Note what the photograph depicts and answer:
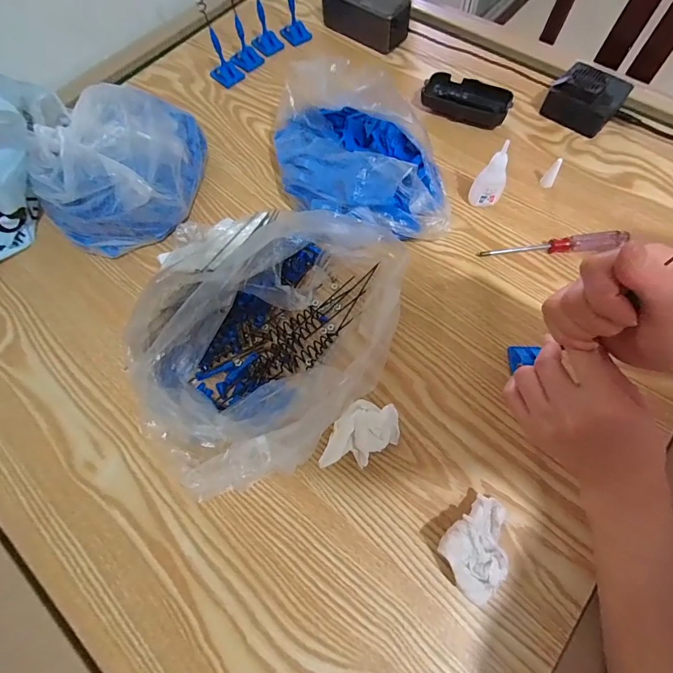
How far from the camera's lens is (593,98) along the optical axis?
454mm

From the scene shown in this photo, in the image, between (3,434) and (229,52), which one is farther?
(229,52)

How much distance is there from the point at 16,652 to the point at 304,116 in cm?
60.2

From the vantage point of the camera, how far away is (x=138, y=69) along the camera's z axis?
1.930ft

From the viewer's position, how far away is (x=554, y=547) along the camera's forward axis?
30.7 cm

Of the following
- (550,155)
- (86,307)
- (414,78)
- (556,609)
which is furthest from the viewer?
(414,78)

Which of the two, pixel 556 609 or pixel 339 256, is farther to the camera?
pixel 339 256

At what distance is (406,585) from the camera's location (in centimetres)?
29.9

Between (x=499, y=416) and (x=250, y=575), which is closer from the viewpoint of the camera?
(x=250, y=575)

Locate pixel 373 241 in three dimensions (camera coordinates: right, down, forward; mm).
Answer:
(40, -101, 409)

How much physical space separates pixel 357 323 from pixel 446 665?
280 millimetres

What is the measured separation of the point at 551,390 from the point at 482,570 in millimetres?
140

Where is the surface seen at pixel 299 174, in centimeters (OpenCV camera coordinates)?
(-4.2, -18.2, 43.0)

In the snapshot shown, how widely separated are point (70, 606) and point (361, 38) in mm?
756

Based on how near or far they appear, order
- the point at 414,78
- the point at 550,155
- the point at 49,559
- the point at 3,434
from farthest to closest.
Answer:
1. the point at 414,78
2. the point at 550,155
3. the point at 3,434
4. the point at 49,559

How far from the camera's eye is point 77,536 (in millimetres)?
328

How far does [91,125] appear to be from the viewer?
406mm

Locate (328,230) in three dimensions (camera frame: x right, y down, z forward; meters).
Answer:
(-0.009, -0.115, 0.414)

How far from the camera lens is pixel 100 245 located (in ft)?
1.378

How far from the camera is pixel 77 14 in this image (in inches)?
39.41

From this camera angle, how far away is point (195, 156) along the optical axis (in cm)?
44.5

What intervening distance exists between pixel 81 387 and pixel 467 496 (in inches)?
14.86

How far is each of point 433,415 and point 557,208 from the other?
29.0cm
